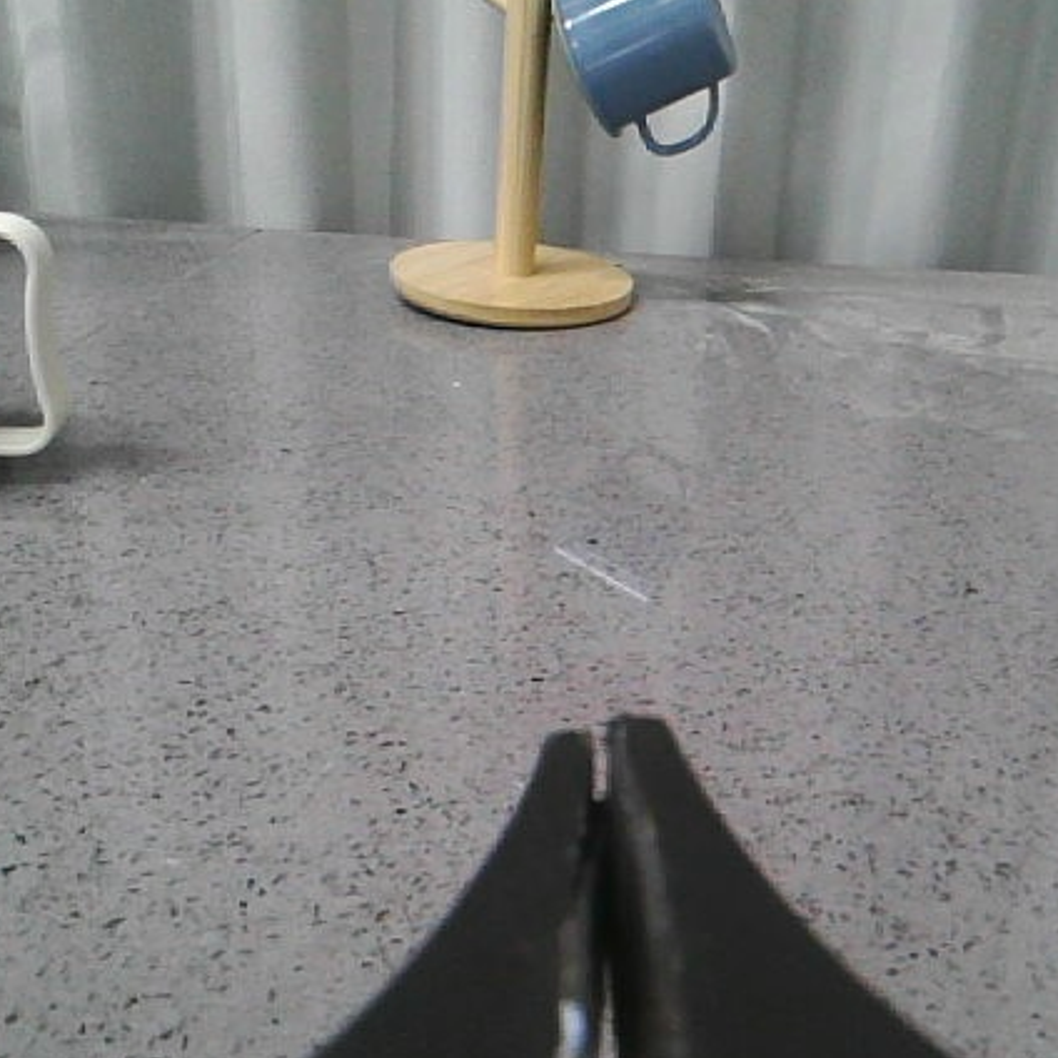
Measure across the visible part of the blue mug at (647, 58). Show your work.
Physical size ≈ 7.0 cm
Endpoints: (583, 85), (726, 26)
Apparent size = sqrt((726 - 583)^2 + (85 - 26)^2) = 155 px
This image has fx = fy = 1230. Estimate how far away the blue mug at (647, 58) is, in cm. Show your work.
Distance = focal length * physical size / apparent size = 1230 * 7.0 / 155 = 55.5 cm
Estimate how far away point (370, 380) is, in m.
0.511
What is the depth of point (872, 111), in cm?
75.9
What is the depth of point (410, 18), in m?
0.750
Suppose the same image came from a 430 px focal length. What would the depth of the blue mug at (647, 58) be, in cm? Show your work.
Distance = focal length * physical size / apparent size = 430 * 7.0 / 155 = 19.4 cm
